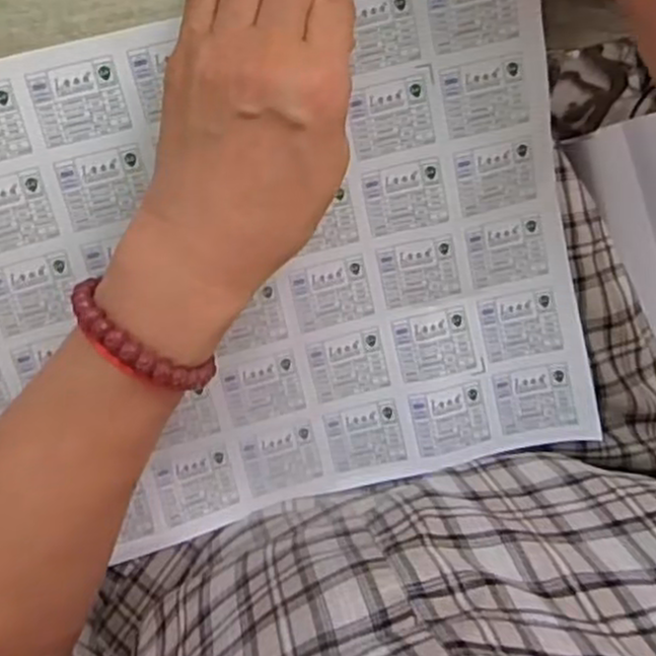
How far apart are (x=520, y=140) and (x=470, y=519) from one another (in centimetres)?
17.4

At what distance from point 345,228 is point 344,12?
0.374 ft

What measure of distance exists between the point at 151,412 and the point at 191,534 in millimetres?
133

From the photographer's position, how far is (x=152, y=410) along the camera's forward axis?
0.29m

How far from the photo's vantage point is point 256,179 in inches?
10.39

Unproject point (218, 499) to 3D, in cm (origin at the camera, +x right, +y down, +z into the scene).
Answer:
(-5.7, 8.6, 40.2)

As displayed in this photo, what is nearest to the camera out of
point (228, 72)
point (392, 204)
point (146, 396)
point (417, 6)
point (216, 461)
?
point (228, 72)

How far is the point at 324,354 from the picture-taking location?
0.39 meters

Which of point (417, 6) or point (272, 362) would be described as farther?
point (272, 362)

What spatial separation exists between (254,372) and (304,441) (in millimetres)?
48

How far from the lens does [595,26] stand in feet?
1.12

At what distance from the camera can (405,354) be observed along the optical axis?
39.1cm

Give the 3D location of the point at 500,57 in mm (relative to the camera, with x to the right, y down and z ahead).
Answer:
(79, -124, 330)

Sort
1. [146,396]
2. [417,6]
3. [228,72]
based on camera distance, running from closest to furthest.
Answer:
[228,72] < [146,396] < [417,6]

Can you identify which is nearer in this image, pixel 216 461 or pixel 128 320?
pixel 128 320

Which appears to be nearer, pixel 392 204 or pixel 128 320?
pixel 128 320

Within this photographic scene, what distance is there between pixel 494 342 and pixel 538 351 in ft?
0.08

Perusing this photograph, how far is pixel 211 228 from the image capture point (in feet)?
0.87

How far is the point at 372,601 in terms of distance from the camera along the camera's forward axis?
24.5 centimetres

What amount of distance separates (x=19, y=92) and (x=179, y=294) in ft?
0.41

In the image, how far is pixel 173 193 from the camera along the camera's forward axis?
0.27 meters

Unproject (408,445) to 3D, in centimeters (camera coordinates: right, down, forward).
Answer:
(4.1, 5.9, 40.4)

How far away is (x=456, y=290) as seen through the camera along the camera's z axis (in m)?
0.38
